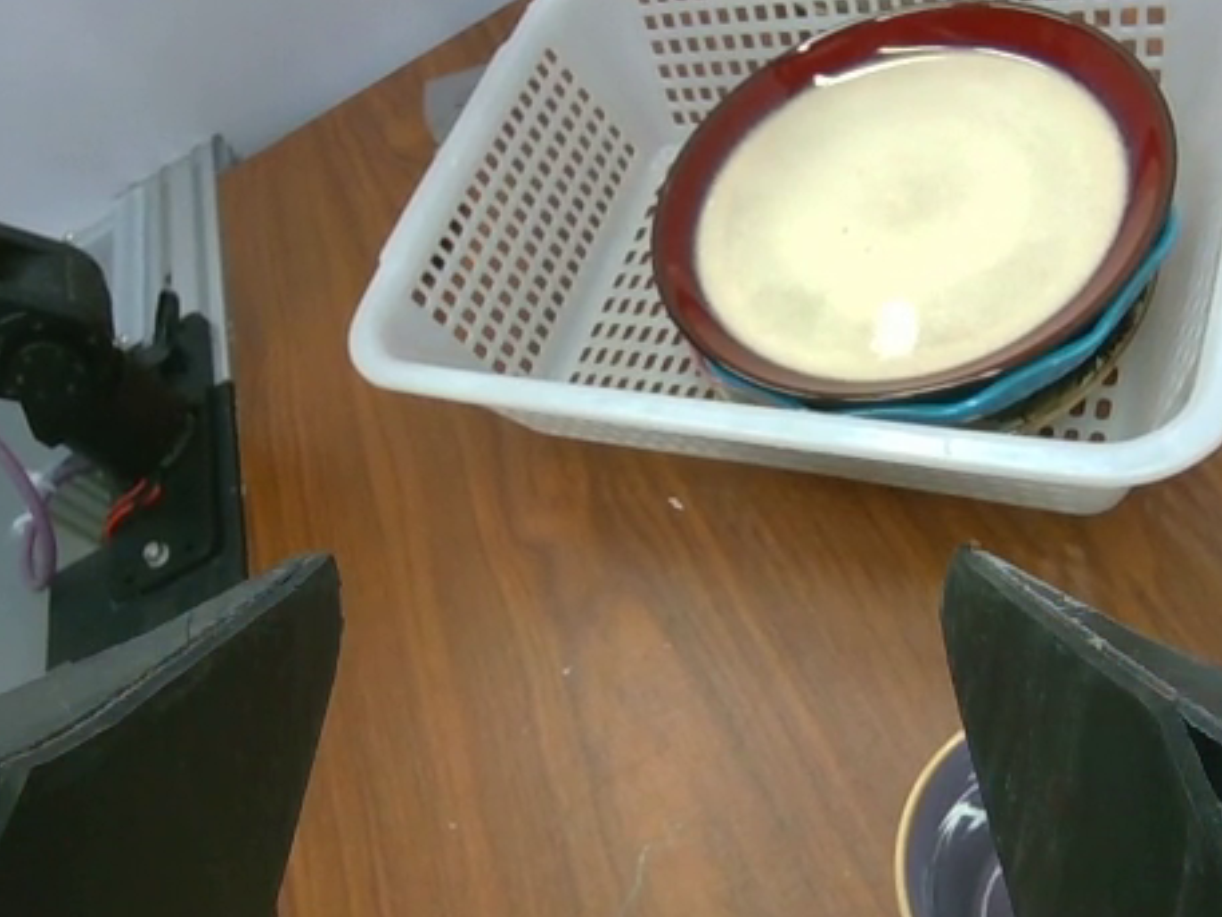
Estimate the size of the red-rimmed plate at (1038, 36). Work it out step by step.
Real span ~ 20.1 cm
Edges: (653, 252), (1174, 155)
Apparent span = sqrt((1174 - 653)**2 + (252 - 155)**2) = 530 px
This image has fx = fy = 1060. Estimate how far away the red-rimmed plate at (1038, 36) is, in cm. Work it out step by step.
Depth = focal length * real span / apparent span = 1060 * 20.1 / 530 = 40.2 cm
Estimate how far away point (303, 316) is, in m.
0.652
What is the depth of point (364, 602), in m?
0.514
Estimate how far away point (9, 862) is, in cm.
7.4
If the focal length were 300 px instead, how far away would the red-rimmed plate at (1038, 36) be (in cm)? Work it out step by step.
Depth = focal length * real span / apparent span = 300 * 20.1 / 530 = 11.4 cm
